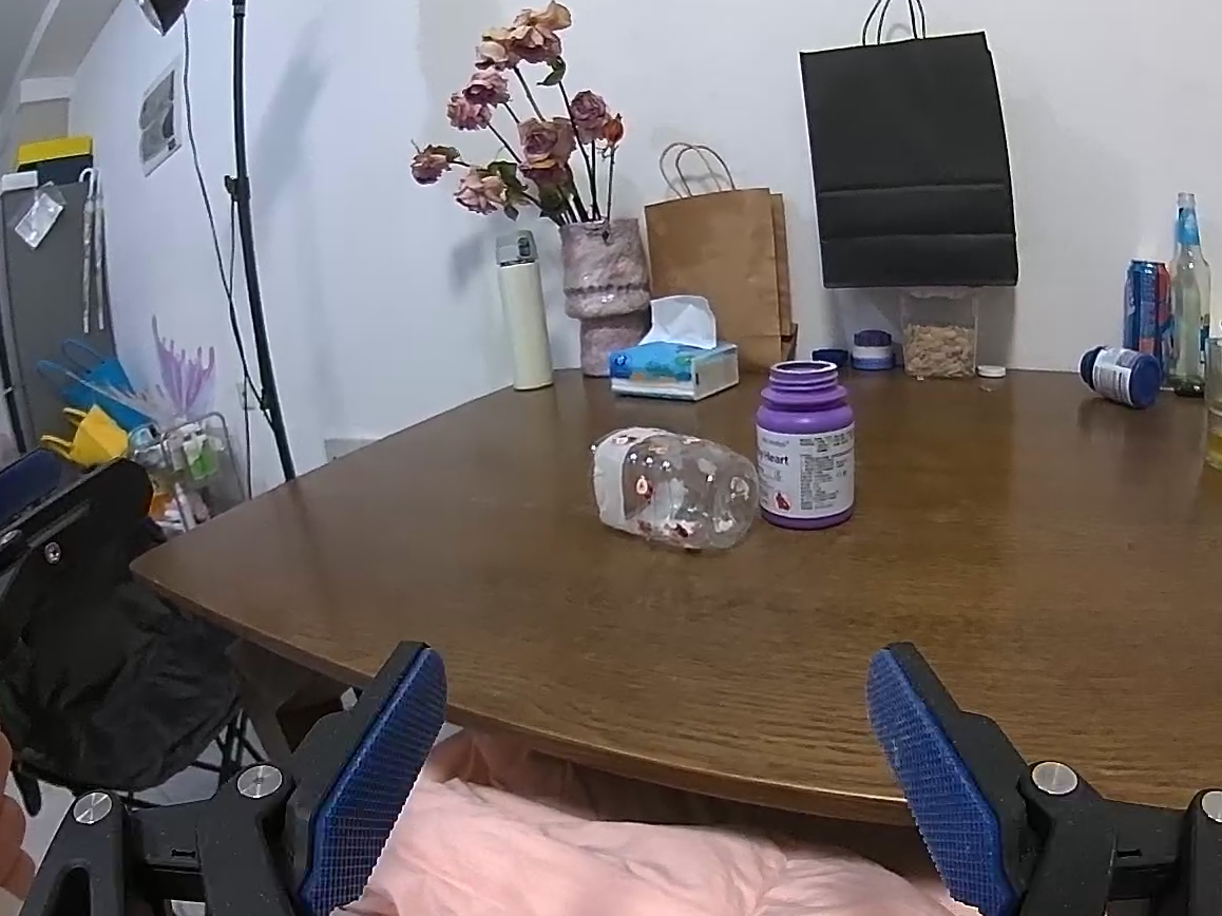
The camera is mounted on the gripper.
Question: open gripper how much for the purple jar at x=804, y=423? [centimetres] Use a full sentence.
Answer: The purple jar at x=804, y=423 is approximately 6.0 cm in width.

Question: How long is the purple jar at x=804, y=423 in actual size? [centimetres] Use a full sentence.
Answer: From one end to the other, the purple jar at x=804, y=423 is roughly 10.2 cm.

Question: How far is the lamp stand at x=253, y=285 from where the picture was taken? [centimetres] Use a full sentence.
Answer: The lamp stand at x=253, y=285 has a depth from the camera of 94.0 cm.

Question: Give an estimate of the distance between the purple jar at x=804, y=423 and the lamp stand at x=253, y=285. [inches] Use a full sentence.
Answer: The vector from the purple jar at x=804, y=423 to the lamp stand at x=253, y=285 has a length of 39.9 in.

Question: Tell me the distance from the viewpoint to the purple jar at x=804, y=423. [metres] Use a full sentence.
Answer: The purple jar at x=804, y=423 sits 0.378 m from the camera.

